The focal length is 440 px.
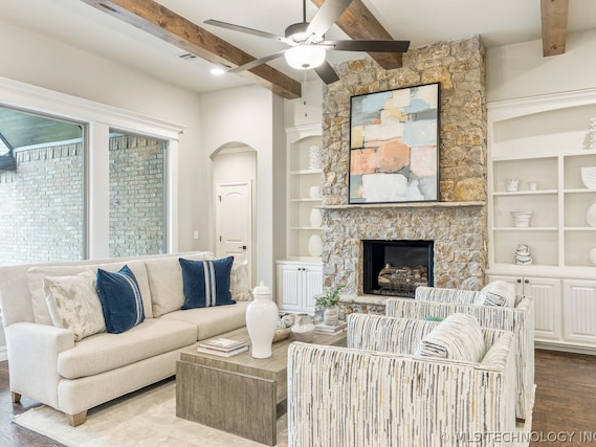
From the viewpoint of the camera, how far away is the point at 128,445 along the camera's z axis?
2.53 m

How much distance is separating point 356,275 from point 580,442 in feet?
9.75

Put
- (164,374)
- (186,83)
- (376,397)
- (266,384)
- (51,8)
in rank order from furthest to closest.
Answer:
(186,83) → (51,8) → (164,374) → (266,384) → (376,397)

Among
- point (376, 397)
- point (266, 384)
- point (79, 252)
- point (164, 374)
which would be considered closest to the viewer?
point (376, 397)

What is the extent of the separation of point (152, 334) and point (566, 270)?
399cm

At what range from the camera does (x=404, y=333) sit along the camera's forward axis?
2447 mm

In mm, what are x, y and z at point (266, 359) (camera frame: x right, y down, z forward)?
(-197, 857, 2776)

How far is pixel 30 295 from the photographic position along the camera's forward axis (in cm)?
318

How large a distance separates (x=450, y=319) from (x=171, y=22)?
3.52 metres

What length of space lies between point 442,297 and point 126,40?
13.5ft

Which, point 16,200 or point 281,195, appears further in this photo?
point 281,195

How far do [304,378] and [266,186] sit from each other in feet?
14.5

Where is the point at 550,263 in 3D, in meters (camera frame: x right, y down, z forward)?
(2.72, 0.43, 4.70)

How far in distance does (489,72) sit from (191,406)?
177 inches

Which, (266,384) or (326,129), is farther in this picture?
(326,129)

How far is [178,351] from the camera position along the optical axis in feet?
11.4

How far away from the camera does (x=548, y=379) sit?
11.8ft

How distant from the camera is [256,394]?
2.54 m

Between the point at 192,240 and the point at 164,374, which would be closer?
the point at 164,374

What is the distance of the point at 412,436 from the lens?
64.8 inches

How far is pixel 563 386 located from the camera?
3.42 meters

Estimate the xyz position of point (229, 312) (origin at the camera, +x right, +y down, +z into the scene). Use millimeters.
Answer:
(-629, 824, 4090)

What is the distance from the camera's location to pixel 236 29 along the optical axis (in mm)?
2996
